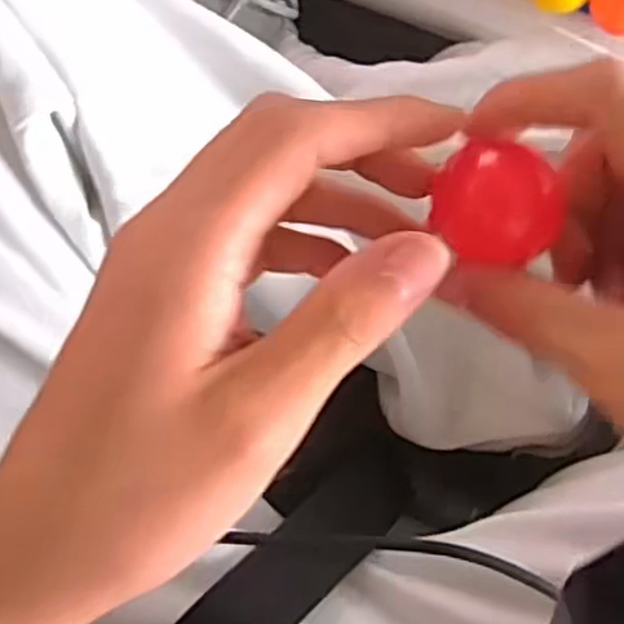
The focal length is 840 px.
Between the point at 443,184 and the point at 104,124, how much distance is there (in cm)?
18.3

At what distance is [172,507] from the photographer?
0.631 ft

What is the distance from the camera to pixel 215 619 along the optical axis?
1.254 feet

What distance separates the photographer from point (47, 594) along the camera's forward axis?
201 millimetres

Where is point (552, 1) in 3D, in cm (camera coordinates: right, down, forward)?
(13.1, -16.9, 42.9)

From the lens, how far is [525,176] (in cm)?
21.8

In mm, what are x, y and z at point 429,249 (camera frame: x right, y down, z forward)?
(28, -15, 191)

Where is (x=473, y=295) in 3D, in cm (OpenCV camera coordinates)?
(4.3, -0.5, 21.9)

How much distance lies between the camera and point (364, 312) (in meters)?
0.191

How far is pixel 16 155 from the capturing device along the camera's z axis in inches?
13.58

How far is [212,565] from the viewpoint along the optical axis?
38.4 cm

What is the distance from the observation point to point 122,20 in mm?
370

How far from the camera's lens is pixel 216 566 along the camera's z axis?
384mm

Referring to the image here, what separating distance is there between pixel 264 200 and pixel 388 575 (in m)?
0.268
